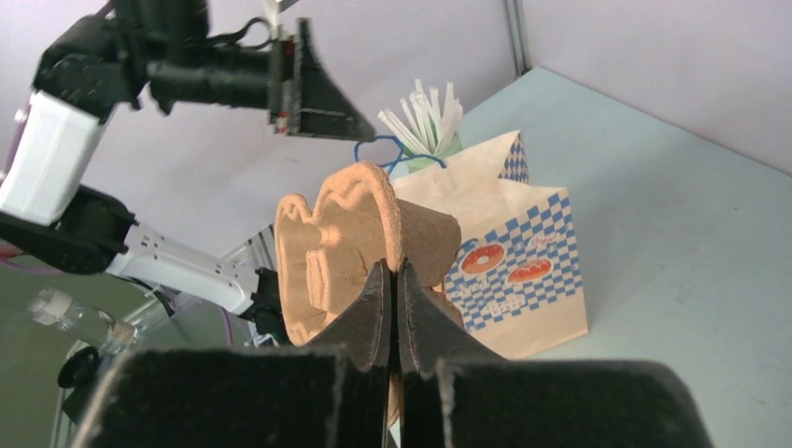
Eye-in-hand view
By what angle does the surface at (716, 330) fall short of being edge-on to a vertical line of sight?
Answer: 90 deg.
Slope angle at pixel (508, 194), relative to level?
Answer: 10 deg.
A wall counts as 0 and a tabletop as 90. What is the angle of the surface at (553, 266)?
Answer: 5 deg.
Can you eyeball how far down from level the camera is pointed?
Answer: 46 deg.
